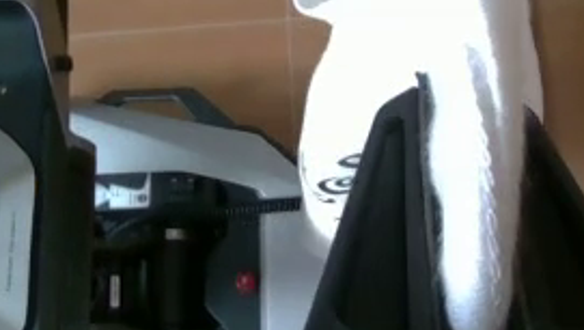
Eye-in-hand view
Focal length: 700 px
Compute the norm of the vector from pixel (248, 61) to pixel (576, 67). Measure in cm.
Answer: Close to 59.4 cm.
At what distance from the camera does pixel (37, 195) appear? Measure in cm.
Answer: It's 40.9 cm away.
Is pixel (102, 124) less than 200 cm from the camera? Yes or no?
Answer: Yes
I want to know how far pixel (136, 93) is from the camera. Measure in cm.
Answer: It's about 127.1 cm away.
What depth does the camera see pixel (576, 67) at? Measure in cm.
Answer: Approximately 118.5 cm.
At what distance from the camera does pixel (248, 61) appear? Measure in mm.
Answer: Maybe 1282 mm.
